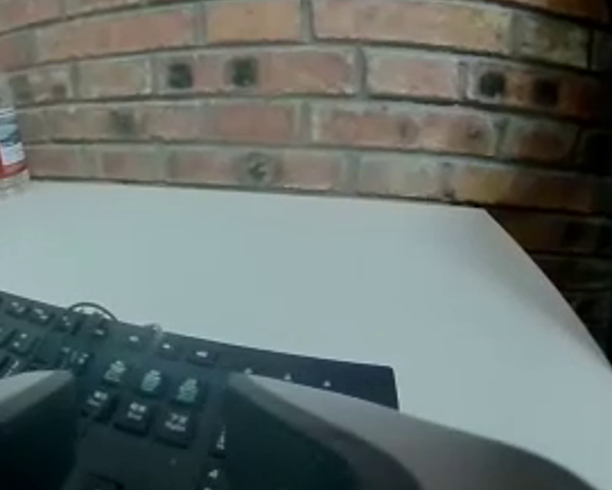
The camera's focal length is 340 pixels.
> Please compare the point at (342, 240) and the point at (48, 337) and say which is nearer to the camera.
The nearer one is the point at (48, 337).
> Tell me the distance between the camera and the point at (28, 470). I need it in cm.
Maybe 6.4 centimetres.
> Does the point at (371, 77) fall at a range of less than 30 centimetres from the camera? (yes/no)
no
